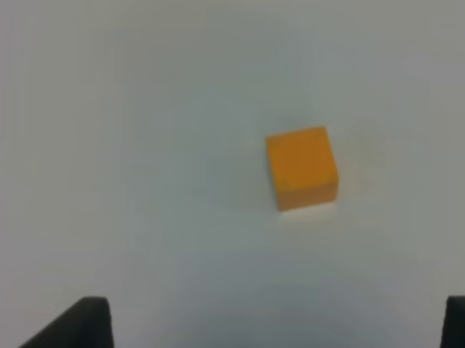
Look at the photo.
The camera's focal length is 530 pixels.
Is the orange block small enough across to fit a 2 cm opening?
No.

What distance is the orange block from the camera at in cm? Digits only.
30.8

